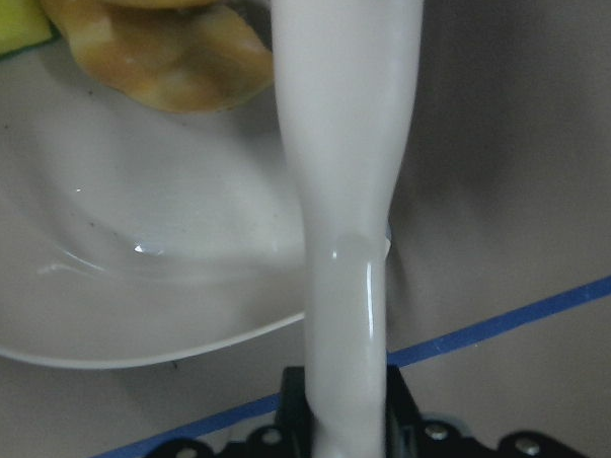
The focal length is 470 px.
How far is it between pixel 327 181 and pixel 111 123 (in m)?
0.111

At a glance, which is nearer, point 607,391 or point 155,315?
point 155,315

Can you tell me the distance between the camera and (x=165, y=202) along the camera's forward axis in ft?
0.651

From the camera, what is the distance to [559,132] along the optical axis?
19.6 cm

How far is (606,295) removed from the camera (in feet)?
0.721

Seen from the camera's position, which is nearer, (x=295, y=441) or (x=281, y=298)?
(x=295, y=441)

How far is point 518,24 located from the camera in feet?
0.600

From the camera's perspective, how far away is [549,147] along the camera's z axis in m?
0.198

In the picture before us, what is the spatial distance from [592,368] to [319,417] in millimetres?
175

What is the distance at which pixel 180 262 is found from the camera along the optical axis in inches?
8.15

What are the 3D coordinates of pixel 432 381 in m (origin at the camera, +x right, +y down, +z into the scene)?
(0.065, 0.078, 0.240)

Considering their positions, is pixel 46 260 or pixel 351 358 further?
pixel 46 260

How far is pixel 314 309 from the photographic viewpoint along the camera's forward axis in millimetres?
130

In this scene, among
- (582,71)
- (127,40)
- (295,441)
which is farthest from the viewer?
(582,71)

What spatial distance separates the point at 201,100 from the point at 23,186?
89 mm

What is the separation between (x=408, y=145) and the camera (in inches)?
7.90

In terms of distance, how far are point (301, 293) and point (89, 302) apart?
0.297ft

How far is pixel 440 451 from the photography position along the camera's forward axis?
10.6 centimetres

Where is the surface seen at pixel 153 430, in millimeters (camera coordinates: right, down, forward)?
(-84, 111, 260)

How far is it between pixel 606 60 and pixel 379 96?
12.6 centimetres

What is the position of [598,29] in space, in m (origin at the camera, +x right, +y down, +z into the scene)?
(0.116, -0.079, 0.182)

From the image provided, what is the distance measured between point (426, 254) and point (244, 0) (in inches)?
5.23

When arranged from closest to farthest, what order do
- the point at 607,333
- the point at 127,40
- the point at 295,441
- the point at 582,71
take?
the point at 295,441 < the point at 127,40 < the point at 582,71 < the point at 607,333
